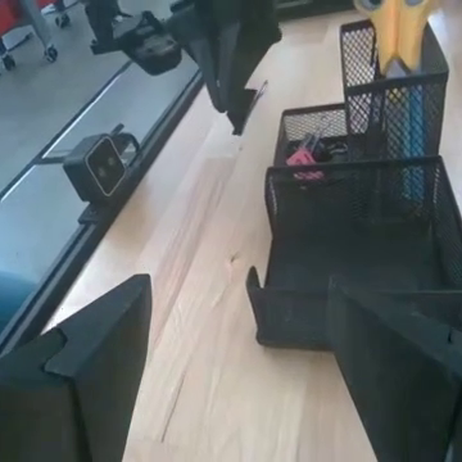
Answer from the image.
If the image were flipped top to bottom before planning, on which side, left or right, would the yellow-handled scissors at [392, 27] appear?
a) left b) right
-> b
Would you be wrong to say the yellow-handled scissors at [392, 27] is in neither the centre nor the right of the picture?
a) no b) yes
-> b
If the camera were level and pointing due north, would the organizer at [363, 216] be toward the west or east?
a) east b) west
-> a
